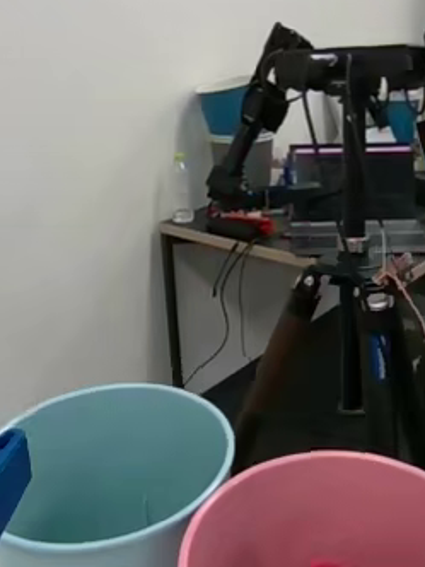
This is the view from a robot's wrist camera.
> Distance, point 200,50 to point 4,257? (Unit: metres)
around 0.85 metres
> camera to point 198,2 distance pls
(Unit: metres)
around 1.96 metres
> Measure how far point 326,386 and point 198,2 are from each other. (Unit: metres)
around 1.37 metres
